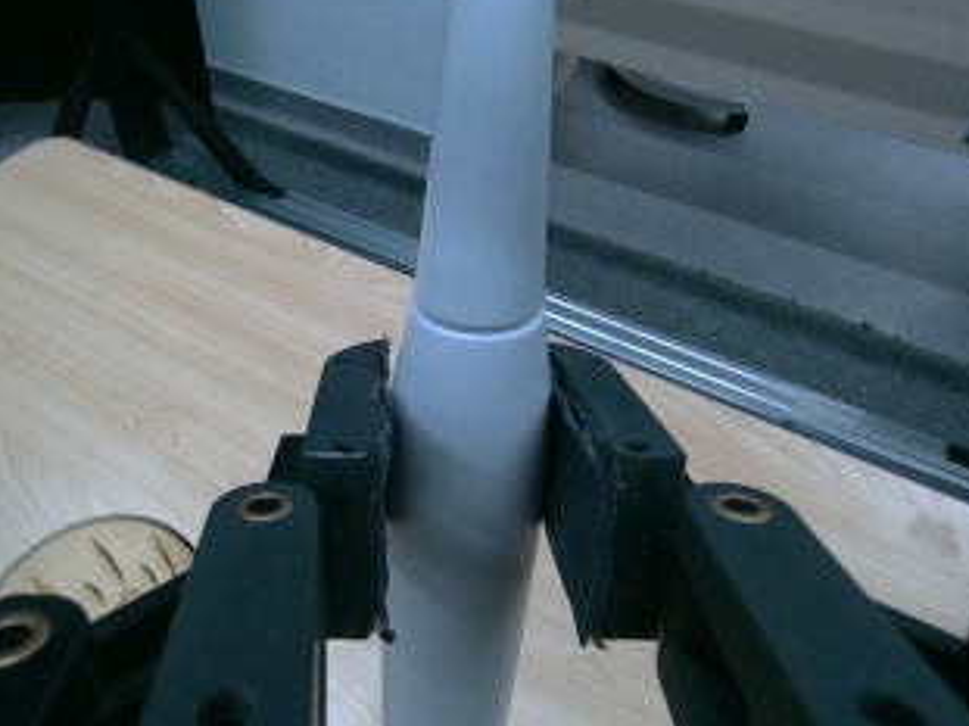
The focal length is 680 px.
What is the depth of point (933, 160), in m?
1.57
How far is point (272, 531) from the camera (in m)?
0.07
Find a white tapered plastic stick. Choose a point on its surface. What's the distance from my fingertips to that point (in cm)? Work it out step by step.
Where the fingertips would meet: at (457, 394), depth ≈ 11.2 cm
White tapered plastic stick: at (472, 387), depth ≈ 8.4 cm
Ahead = object depth - fingertip depth = 8.4 - 11.2 = -2.8 cm
Right of the fingertips ≈ 0.0 cm
Down from the fingertips ≈ -0.2 cm
Distance = √(ahead² + right² + down²) = √((-2.8)² + 0.0² + (-0.2)²) = 2.8 cm
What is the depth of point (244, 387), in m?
0.41
